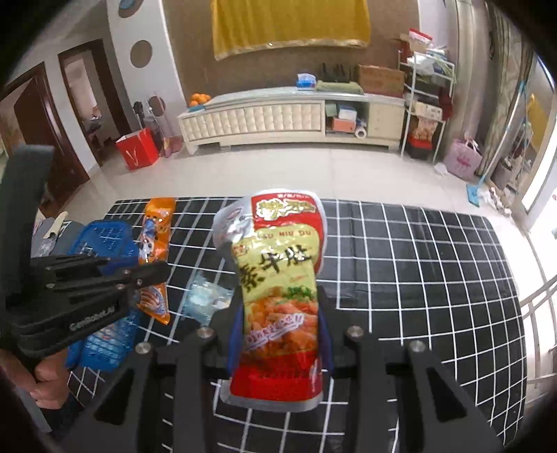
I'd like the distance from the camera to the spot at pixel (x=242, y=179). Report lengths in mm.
Approximately 1247 mm.

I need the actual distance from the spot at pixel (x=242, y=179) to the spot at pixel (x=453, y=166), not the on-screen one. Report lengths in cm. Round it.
Approximately 147 cm.

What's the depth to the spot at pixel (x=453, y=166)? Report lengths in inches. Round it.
Approximately 42 in.

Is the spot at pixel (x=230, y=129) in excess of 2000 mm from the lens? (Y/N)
N.

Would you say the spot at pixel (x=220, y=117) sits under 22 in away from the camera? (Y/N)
N.

